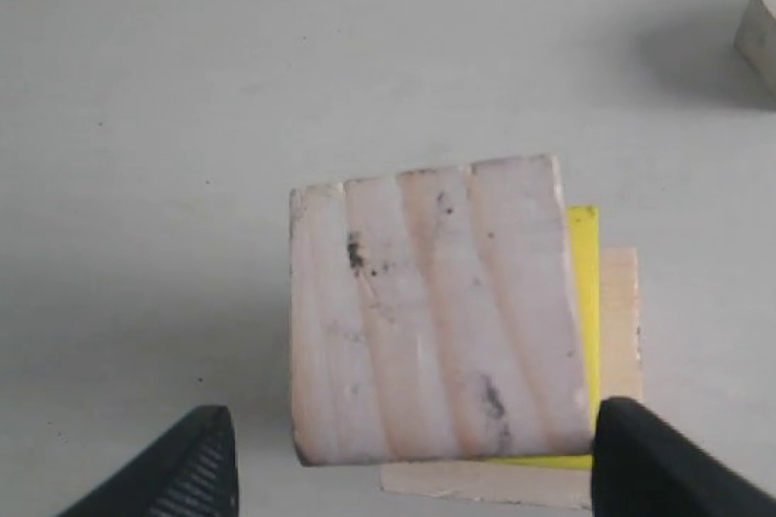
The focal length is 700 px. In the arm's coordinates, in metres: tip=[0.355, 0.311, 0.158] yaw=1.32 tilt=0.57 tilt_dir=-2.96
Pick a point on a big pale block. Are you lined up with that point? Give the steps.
Big pale block: at (438, 329)
Spot straight below the gripper: (414, 454)
Offset right in the image ≈ 0.006 m
Offset up in the image ≈ 0.022 m
Image right, in the arm's axes = (cos(yaw), sin(yaw)) = (cos(1.32), sin(1.32)) = (0.248, 0.969)
Image up, in the arm's axes = (-sin(yaw), cos(yaw)) = (-0.969, 0.248)
Move = offset right × image right + offset up × image up = 0.006 × (0.248, 0.969) + 0.022 × (-0.969, 0.248) = (-0.020, 0.011) m
Goal = tip + move = (0.355, 0.311) + (-0.020, 0.011) = (0.335, 0.322) m
Distance to move = √((-0.020)² + 0.011²) = 0.023 m
Lined up (within 0.02 m)? 0.023 ≥ 0.02, so no
